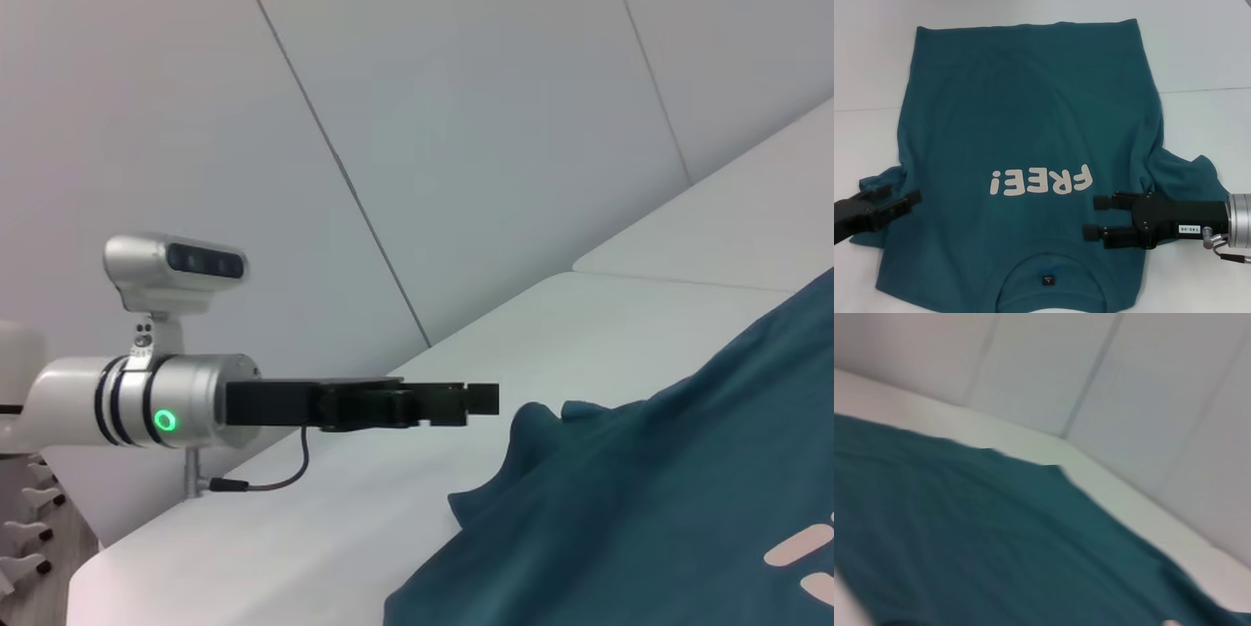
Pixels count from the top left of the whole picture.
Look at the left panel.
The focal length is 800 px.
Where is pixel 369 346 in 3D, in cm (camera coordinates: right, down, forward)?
(-5.3, 3.6, 89.8)

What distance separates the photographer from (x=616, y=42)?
931 millimetres

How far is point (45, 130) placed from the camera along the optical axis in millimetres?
744

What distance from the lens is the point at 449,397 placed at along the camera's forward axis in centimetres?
44.5

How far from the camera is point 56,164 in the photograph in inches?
29.59

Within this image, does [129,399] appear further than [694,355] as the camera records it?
No

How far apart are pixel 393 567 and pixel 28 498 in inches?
125.17

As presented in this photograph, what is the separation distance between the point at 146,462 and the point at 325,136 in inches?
14.96

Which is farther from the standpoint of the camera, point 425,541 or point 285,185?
point 285,185

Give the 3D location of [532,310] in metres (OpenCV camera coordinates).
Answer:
(0.121, -0.002, 0.834)

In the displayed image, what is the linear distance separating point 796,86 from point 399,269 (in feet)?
1.857

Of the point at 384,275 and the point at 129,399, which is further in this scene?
the point at 384,275

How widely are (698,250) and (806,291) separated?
0.655 feet

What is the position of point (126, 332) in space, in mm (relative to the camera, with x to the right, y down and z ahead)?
(-285, 20, 796)

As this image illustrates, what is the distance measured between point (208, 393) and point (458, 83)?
55.0 cm

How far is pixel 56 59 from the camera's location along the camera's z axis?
2.422 feet

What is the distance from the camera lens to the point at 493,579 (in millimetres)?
427

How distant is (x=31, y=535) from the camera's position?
3015mm

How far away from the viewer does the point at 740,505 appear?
1.321ft

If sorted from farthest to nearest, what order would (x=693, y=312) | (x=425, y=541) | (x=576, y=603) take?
(x=693, y=312), (x=425, y=541), (x=576, y=603)

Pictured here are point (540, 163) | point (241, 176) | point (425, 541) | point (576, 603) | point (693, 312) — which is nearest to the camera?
point (576, 603)

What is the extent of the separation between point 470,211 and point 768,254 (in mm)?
334

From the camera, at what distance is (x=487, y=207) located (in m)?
0.918
